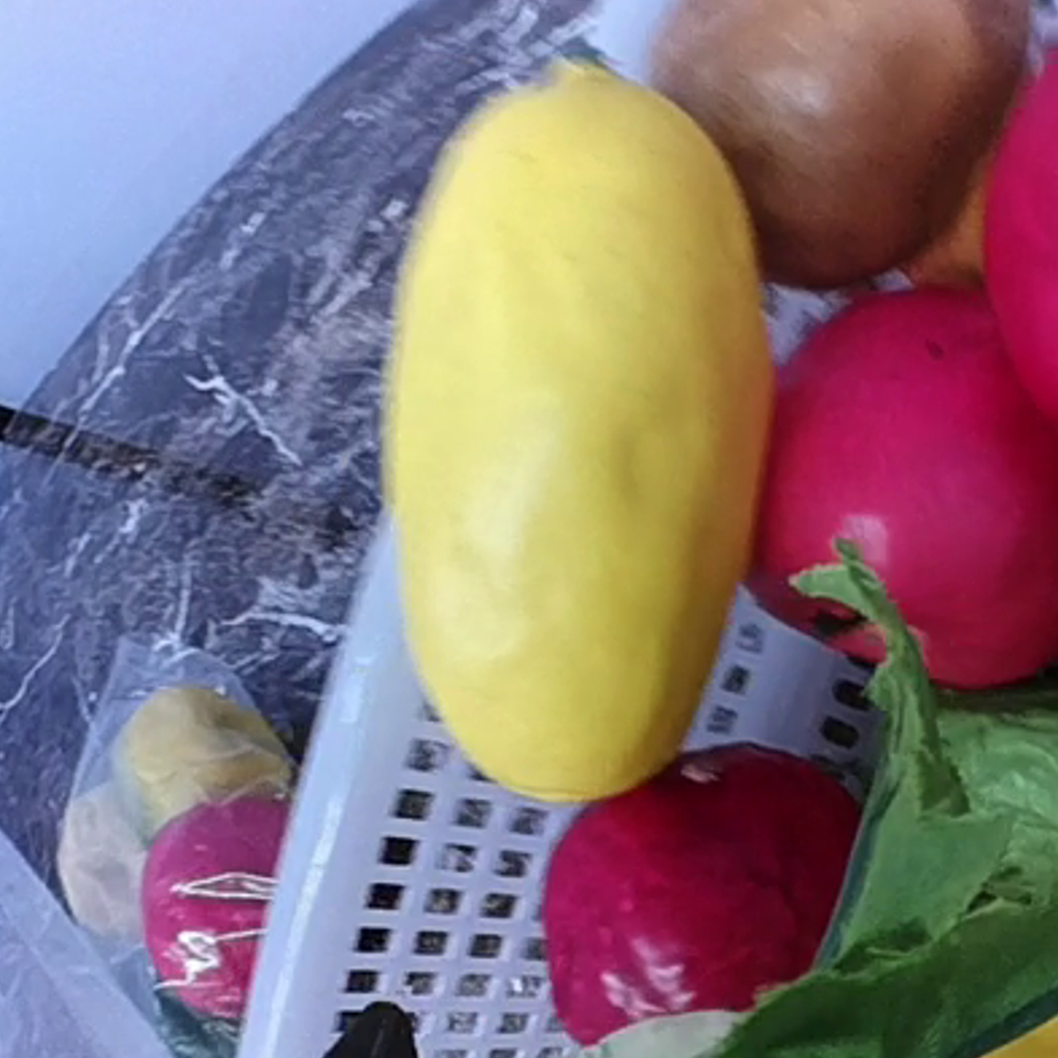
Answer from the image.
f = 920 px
Before I do anything, I need to know how wide the food seen at (574, 421) is. (in m) Round it. Reply in plain English. 0.05 meters wide.
Is the food seen at (574, 421) nearer the camera than the white basket seen at (413, 870), or is it the reverse? Reply in plain English. The food sits closer.
